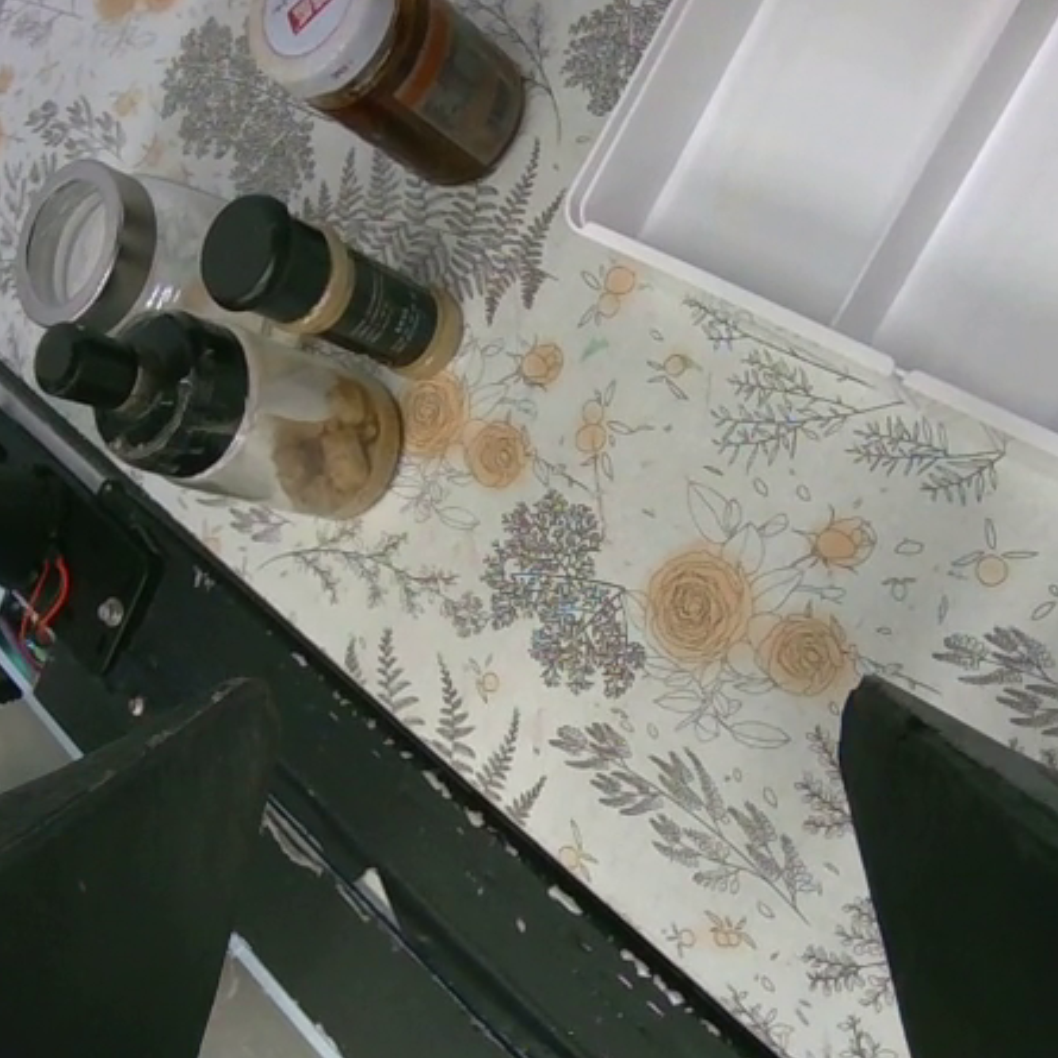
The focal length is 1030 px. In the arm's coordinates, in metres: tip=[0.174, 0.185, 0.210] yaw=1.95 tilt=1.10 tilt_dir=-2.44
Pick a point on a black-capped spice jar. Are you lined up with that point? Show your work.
Black-capped spice jar: pixel (286, 274)
Where the gripper would land, going straight down: (900, 692)
Offset right in the picture ≈ -0.171 m
Offset up in the picture ≈ 0.140 m
Picture right, in the arm's axes = (cos(yaw), sin(yaw)) = (cos(1.95), sin(1.95)) = (-0.370, 0.929)
Picture up, in the arm's axes = (-sin(yaw), cos(yaw)) = (-0.929, -0.370)
Move = offset right × picture right + offset up × picture up = -0.171 × (-0.370, 0.929) + 0.140 × (-0.929, -0.370) = (-0.067, -0.211) m
Target = tip + move = (0.174, 0.185) + (-0.067, -0.211) = (0.107, -0.026) m
Length of the move = √((-0.067)² + (-0.211)²) = 0.221 m
Lined up (within 0.02 m)? 0.221 ≥ 0.02, so no
